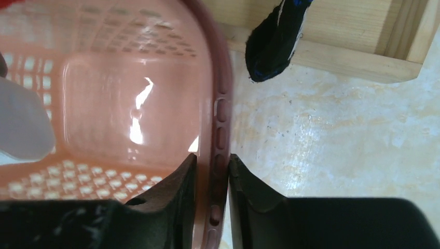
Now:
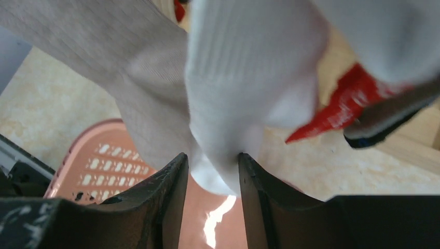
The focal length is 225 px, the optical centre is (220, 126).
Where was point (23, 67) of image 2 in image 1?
out of view
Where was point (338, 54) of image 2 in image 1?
out of view
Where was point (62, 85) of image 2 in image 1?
out of view
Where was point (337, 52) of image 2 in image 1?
out of view
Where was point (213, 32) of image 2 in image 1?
out of view
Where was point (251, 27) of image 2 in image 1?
out of view
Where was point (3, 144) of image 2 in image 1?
out of view
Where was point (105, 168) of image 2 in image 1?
out of view
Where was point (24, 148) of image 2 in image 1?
out of view
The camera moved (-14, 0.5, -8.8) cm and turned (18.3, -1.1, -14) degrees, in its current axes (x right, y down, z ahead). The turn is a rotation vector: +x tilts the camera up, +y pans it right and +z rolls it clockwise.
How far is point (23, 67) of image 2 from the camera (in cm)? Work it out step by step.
Same point in image 1: out of view, so can't triangulate
Estimated depth: about 53.5 cm
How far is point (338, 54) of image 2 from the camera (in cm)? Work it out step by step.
Same point in image 1: out of view, so can't triangulate
Estimated depth: about 40.4 cm
